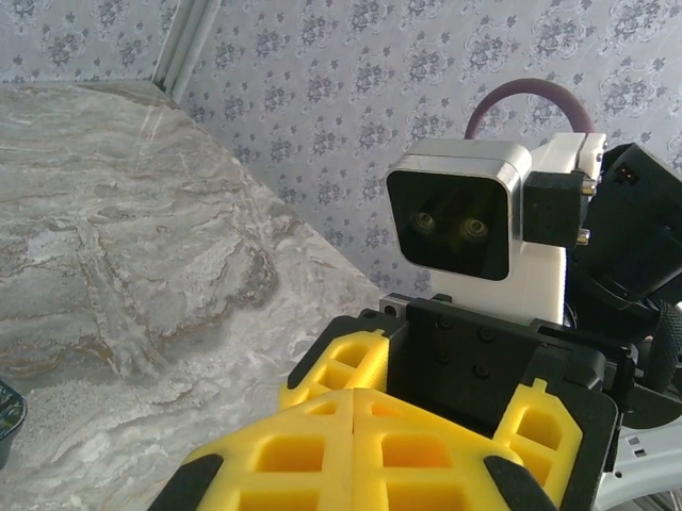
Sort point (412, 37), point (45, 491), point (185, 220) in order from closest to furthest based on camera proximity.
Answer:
point (45, 491) < point (185, 220) < point (412, 37)

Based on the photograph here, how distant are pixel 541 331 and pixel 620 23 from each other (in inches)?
20.69

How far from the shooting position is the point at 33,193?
43.5 cm

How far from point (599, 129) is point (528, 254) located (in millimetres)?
514

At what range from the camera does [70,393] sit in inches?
13.17

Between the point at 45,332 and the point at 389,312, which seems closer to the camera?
the point at 389,312

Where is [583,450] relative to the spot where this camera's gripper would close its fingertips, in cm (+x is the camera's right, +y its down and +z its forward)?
(6.0, 1.5, 1.3)

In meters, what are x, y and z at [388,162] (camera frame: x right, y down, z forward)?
(0.069, -0.153, 0.683)

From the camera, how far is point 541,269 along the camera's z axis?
14.8 cm

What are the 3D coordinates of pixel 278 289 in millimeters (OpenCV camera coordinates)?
(-90, 44, 556)

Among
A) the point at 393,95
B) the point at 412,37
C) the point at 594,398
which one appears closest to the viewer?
the point at 594,398

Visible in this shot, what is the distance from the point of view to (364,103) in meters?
0.662

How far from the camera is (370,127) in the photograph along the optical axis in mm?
673

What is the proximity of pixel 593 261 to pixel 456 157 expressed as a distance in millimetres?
102

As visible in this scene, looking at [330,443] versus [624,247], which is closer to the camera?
[330,443]

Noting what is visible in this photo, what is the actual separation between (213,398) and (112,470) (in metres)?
0.103

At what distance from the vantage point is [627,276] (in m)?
0.186

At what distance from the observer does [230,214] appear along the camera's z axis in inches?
23.64

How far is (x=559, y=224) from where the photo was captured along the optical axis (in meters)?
0.128

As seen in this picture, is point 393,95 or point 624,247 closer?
point 624,247

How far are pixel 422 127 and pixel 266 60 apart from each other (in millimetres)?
288

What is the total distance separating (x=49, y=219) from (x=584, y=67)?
25.49 inches

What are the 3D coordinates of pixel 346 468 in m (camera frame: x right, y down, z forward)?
(0.000, 0.030, 0.060)

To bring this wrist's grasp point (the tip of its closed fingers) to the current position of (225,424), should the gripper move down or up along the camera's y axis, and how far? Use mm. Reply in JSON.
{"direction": "down", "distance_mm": 123}

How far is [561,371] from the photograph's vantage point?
4.93 inches

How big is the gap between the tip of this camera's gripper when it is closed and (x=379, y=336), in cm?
6.1

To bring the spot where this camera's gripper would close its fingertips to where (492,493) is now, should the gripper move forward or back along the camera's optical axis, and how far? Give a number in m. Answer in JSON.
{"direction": "back", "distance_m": 0.039}
